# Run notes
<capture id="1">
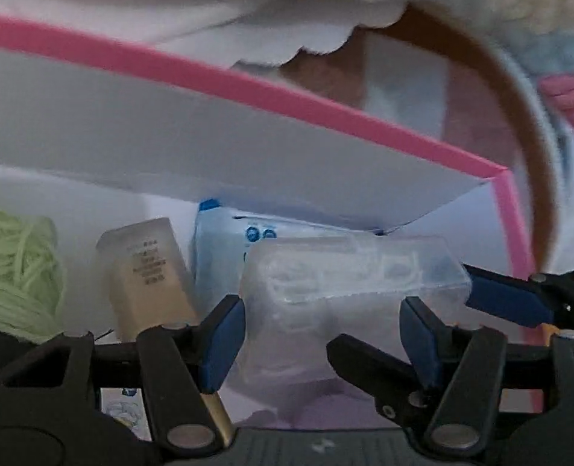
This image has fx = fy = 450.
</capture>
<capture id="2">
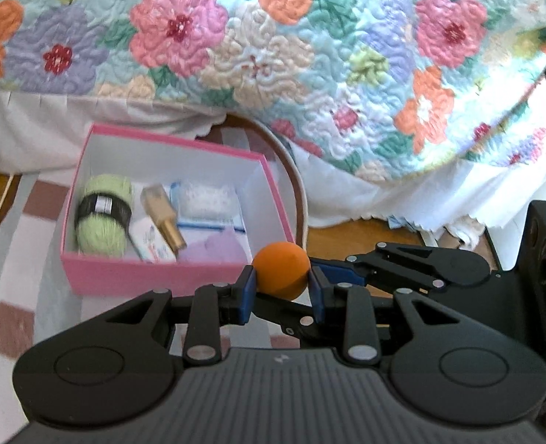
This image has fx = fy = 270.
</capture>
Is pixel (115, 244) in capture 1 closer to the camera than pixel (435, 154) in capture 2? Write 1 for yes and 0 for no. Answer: 1
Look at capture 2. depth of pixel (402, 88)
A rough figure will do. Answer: 0.33m.
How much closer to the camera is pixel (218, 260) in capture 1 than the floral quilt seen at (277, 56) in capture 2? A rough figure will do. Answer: 0.09m.
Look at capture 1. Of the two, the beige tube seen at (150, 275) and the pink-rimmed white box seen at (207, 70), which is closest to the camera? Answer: The pink-rimmed white box.
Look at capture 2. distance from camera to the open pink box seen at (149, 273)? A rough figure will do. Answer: 0.26m.
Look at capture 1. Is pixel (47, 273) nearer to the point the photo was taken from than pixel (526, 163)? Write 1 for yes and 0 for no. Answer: 1
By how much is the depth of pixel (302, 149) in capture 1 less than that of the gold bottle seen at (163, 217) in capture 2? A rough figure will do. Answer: 0.18m.
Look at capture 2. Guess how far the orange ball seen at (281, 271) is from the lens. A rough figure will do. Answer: 0.14m.
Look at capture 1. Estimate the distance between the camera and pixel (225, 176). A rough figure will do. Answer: 0.21m.
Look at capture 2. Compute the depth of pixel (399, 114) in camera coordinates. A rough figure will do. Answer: 0.36m.
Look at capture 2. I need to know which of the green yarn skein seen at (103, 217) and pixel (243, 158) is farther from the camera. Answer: Pixel (243, 158).
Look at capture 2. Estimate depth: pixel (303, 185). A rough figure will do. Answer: 0.49m.
